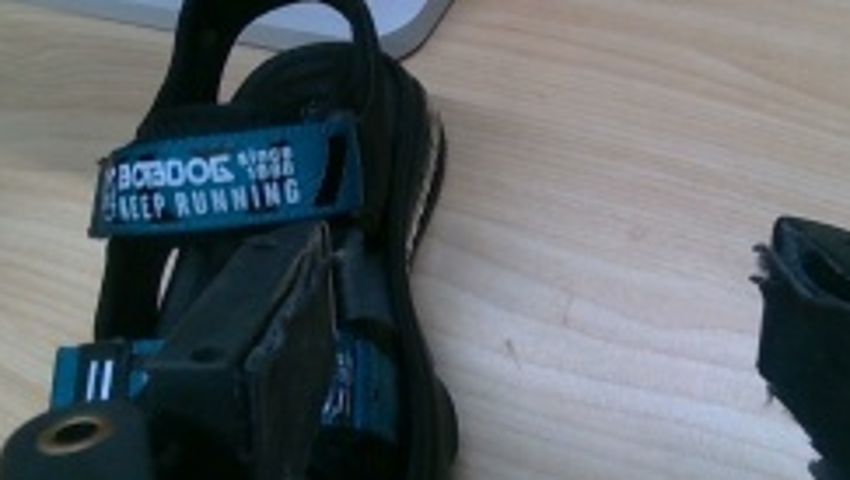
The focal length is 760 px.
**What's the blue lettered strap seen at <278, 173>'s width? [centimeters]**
1.8 cm.

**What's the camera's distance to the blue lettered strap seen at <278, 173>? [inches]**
6.0 in.

